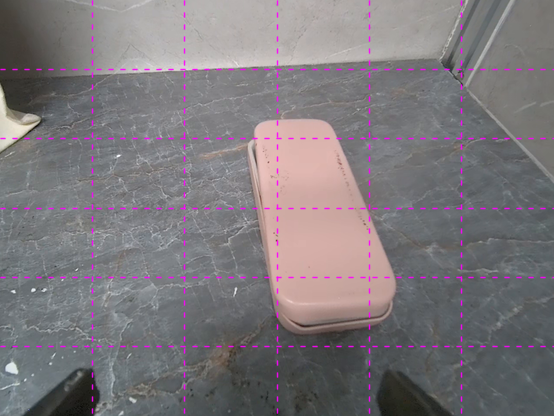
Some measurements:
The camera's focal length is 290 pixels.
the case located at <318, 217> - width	7.2 centimetres.
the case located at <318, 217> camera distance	19.2 centimetres.
